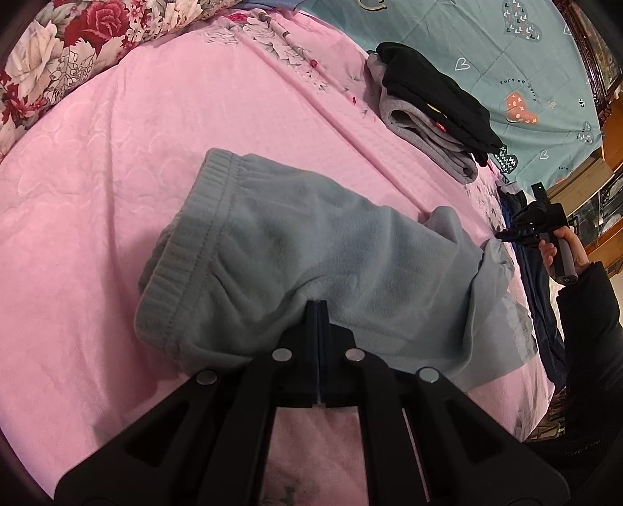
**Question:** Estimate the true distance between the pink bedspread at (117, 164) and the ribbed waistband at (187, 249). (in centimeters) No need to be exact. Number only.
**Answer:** 10

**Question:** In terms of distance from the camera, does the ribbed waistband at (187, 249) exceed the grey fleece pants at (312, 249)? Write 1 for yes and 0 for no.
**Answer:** 0

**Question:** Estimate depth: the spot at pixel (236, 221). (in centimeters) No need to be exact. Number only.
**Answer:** 10

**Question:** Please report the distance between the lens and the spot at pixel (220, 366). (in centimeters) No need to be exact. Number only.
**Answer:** 7

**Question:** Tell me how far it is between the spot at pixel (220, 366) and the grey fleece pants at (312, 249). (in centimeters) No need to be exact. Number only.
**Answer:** 7

